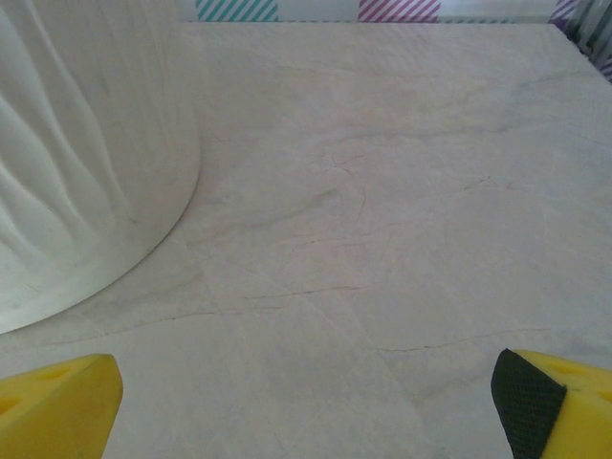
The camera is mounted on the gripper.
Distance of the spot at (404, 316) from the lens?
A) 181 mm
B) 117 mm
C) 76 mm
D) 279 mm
A) 181 mm
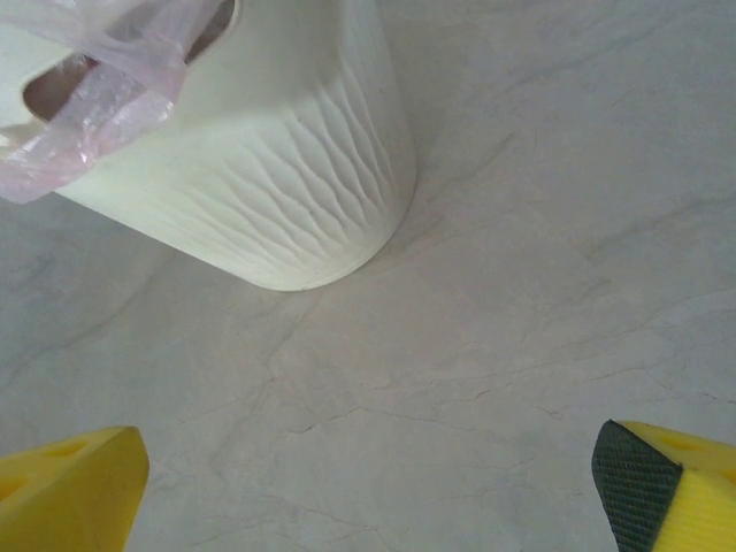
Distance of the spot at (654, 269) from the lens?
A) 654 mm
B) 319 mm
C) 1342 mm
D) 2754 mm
B) 319 mm
